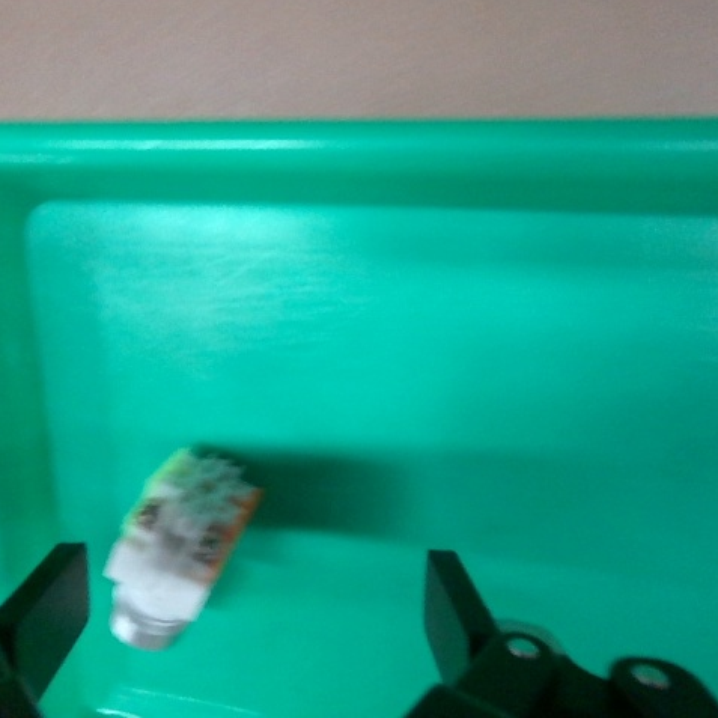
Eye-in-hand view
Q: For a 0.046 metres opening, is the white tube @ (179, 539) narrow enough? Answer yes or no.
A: yes
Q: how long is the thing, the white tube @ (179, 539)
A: 0.067 metres
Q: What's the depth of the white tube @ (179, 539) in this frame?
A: 0.166 metres
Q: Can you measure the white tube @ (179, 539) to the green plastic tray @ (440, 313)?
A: 0.098 metres
